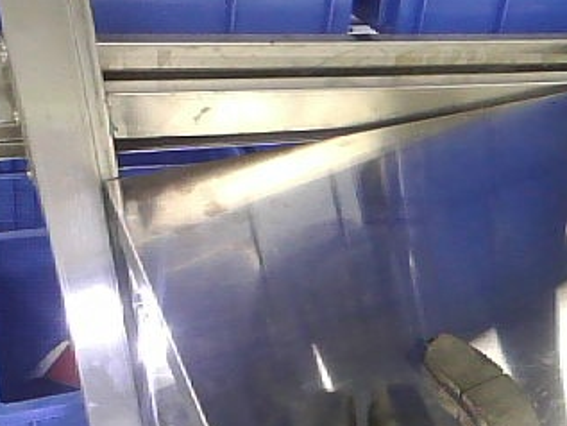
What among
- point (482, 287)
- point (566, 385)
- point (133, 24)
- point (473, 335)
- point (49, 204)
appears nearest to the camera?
point (566, 385)

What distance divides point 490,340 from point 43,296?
815mm

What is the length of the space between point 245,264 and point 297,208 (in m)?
0.081

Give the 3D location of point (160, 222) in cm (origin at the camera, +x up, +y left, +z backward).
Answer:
(-0.8, 9.3, -68.0)

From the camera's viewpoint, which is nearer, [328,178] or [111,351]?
[328,178]

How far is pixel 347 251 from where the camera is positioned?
0.643 metres

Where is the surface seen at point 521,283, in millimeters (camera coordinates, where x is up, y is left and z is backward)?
(-49, -165, -600)

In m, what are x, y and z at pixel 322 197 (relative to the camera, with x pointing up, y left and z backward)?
(0.012, -0.031, -0.707)

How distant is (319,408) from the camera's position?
0.349 ft

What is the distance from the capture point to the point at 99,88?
694 millimetres

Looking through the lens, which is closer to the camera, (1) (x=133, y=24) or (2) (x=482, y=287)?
(2) (x=482, y=287)

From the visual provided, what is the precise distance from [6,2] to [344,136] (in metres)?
0.302

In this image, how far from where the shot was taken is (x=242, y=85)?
759 mm

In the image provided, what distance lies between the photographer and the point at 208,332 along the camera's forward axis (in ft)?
1.874

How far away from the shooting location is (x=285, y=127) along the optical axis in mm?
783

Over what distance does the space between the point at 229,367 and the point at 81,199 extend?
25.4cm

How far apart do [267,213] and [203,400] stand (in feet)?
0.671

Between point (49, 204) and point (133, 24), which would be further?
point (133, 24)

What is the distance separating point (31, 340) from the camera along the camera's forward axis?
4.053 feet

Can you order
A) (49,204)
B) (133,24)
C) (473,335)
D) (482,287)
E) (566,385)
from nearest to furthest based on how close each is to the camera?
(566,385), (473,335), (482,287), (49,204), (133,24)

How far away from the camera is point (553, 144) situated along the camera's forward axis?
77.8cm

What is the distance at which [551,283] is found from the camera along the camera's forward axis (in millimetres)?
599

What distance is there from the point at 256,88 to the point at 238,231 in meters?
0.151
